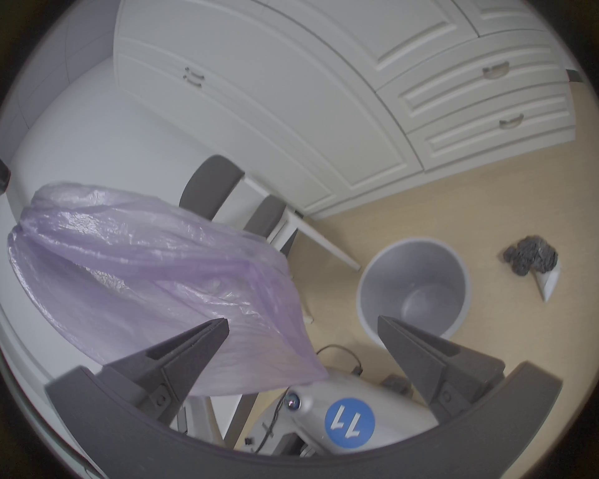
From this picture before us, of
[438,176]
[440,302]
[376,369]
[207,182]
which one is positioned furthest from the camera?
[207,182]

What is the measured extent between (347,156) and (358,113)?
19.4 cm

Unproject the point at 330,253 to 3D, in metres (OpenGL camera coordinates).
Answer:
(0.176, -0.075, -0.874)

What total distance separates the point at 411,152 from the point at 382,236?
1.198ft

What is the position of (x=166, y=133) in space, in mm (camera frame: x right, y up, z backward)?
(-896, 715, -766)

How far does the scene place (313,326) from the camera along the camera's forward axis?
0.689 metres

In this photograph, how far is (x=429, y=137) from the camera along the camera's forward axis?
40.5 centimetres

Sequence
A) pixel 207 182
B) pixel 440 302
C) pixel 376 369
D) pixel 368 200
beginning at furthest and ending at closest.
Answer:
pixel 368 200
pixel 207 182
pixel 376 369
pixel 440 302

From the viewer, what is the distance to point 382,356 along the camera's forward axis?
400 millimetres

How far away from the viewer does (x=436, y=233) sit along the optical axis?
0.459 metres

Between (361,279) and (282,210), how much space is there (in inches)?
11.38

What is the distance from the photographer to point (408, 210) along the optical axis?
605 mm

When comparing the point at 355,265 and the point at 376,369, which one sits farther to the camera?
the point at 355,265

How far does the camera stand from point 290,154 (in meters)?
0.715

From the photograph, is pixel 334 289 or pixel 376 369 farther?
pixel 334 289

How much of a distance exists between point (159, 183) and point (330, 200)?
1.082 metres

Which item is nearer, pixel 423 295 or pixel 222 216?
pixel 423 295

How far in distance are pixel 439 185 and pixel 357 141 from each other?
392 mm

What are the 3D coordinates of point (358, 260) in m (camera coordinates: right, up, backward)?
(0.267, -0.092, -0.696)

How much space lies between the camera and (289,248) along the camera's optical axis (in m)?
1.277

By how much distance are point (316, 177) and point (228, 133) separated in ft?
1.687

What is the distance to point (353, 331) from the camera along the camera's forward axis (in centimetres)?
52.8

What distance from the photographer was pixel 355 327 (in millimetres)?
532
